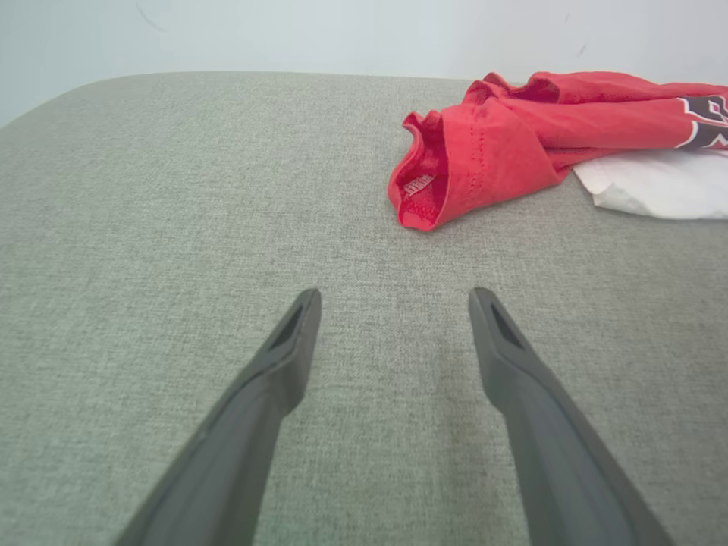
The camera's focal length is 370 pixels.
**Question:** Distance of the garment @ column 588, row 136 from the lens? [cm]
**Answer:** 18.8 cm

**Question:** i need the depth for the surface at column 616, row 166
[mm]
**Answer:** 203 mm

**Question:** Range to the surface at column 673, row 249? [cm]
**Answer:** 16.1 cm

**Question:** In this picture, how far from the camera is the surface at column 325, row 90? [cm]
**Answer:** 30.7 cm

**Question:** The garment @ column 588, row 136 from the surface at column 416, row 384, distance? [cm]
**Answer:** 16.3 cm

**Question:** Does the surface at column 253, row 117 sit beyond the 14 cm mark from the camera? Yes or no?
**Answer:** yes

